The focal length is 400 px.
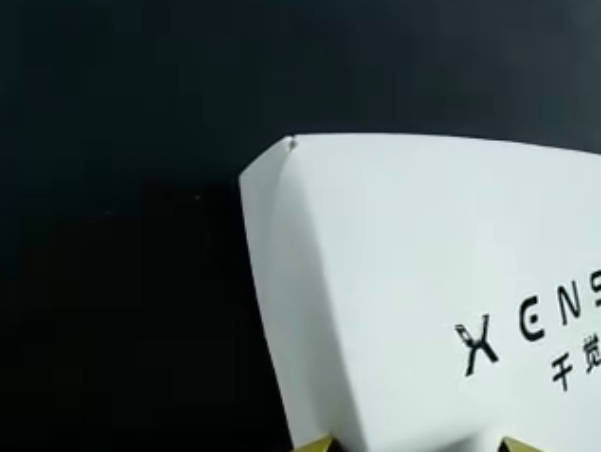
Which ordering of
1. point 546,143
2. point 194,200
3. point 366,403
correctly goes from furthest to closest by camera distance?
1. point 546,143
2. point 194,200
3. point 366,403

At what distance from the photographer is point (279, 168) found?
10.4cm

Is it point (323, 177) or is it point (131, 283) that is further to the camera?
point (131, 283)

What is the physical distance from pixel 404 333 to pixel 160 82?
11.8cm

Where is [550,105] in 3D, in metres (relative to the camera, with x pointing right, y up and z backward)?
(0.145, 0.081, -0.204)

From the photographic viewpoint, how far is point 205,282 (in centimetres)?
12.8

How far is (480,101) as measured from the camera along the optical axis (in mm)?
182

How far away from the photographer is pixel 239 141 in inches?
5.49

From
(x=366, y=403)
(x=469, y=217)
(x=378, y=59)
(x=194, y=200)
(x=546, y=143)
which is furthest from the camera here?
(x=546, y=143)

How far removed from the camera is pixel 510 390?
3.99 inches

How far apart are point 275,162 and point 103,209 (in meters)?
0.06

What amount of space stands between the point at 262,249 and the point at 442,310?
5.3 centimetres

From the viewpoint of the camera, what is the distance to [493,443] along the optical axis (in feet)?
0.31

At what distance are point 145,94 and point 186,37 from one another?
1.09 inches

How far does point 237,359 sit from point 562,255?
0.12m

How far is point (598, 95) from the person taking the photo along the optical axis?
9.11 inches

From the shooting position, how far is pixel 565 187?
137mm

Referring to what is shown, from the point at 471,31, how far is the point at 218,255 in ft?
0.57

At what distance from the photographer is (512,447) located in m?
0.08

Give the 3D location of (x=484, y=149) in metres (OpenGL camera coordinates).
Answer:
(0.058, 0.027, -0.120)

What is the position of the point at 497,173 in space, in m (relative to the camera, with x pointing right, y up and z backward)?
(0.063, 0.019, -0.120)

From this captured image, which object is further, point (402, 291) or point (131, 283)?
point (131, 283)

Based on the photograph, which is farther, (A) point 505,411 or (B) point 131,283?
(B) point 131,283
